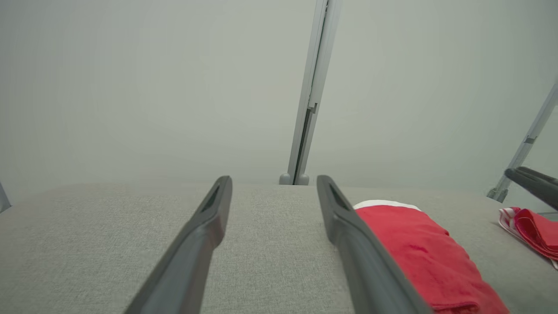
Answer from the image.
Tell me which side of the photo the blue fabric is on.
The fabric is red and white, not blue; it's on the right.
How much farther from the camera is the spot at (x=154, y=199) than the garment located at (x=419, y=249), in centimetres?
11.6 cm
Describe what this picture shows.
A gripper's two dark fingers reach over a pale, textured surface with folded red and white fabric on the right, and metal posts stand against a plain light backdrop.
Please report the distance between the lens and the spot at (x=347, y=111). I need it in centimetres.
73.3 cm
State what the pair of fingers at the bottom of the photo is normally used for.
They are used for grasping and holding objects.
